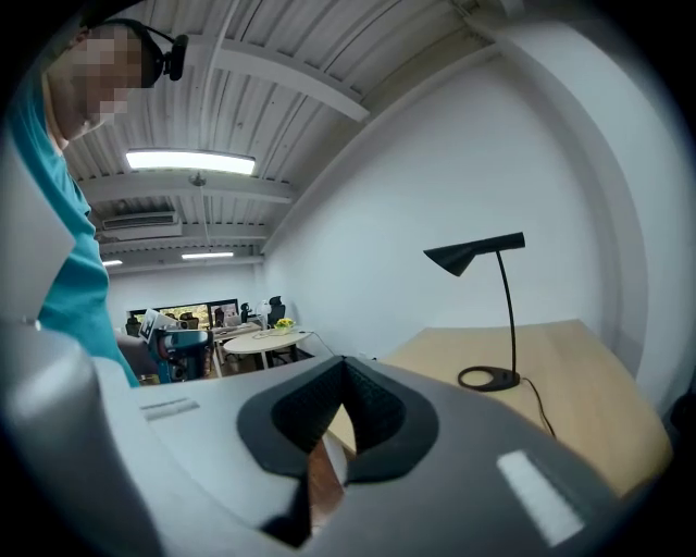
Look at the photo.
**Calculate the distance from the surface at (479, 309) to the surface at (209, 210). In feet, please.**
17ft

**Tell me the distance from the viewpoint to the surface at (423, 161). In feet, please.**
4ft

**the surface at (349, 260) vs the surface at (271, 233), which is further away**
the surface at (271, 233)

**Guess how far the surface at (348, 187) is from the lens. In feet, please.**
7ft

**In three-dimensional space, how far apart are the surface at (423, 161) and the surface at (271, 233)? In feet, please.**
14ft

